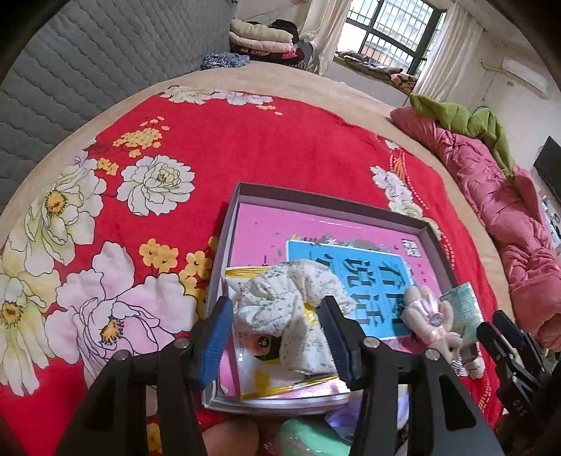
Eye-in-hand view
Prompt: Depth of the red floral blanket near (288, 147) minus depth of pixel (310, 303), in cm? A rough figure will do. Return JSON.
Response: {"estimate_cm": 19}

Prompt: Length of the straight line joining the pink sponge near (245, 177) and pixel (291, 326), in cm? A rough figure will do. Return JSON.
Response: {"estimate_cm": null}

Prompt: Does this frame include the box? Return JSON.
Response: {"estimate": true}

